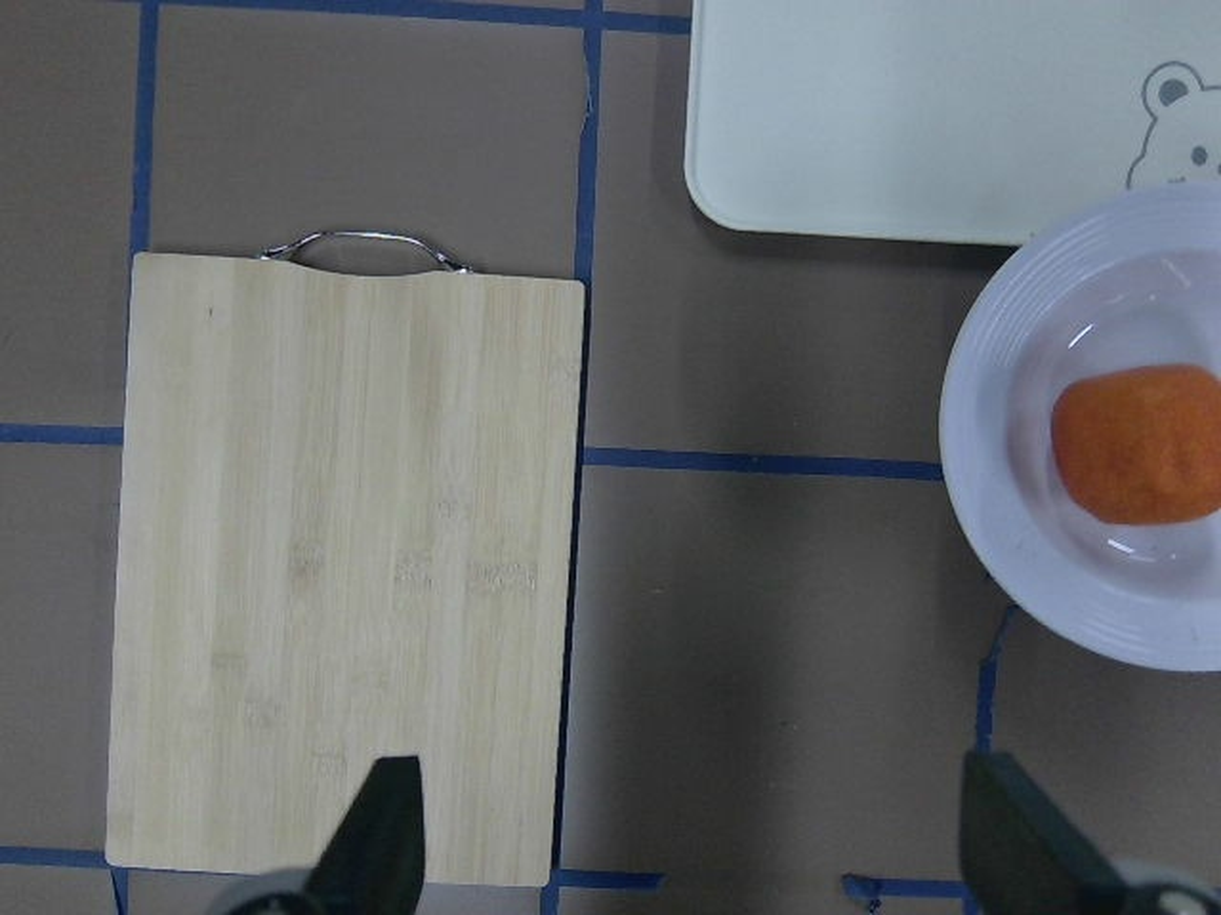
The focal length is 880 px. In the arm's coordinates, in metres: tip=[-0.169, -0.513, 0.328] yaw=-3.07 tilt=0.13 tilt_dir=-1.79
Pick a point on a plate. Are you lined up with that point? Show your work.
Plate: at (1113, 290)
Going straight down, the gripper lands at: (621, 571)
Offset right in the picture ≈ 0.238 m
Offset up in the picture ≈ 0.139 m
Picture right, in the arm's axes = (cos(yaw), sin(yaw)) = (cos(-3.07), sin(-3.07)) = (-0.997, -0.072)
Picture up, in the arm's axes = (-sin(yaw), cos(yaw)) = (0.072, -0.997)
Move = offset right * picture right + offset up * picture up = 0.238 * (-0.997, -0.072) + 0.139 * (0.072, -0.997) = (-0.227, -0.156) m
Target = tip + move = (-0.169, -0.513) + (-0.227, -0.156) = (-0.396, -0.669) m
Distance to move = sqrt((-0.227)^2 + (-0.156)^2) = 0.275 m
Lined up (within 0.02 m)? 0.275 >= 0.02, so no
